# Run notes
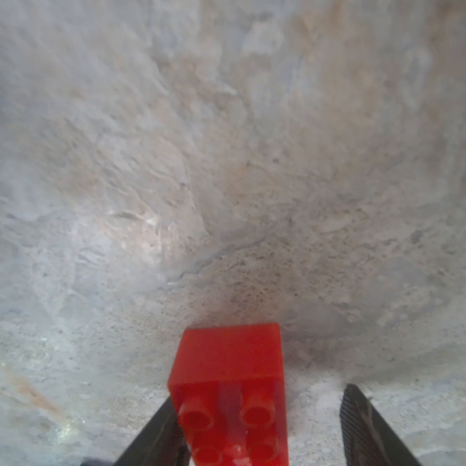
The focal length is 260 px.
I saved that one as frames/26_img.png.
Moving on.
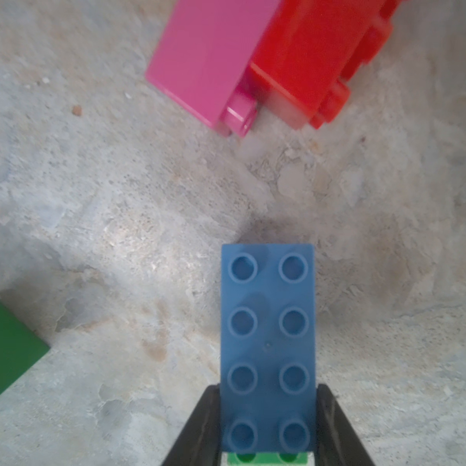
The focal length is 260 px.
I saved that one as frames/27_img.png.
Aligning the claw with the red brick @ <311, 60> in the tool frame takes 1 centimeter right and 10 centimeters up.
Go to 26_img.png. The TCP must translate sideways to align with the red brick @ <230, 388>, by 1 centimeter left.
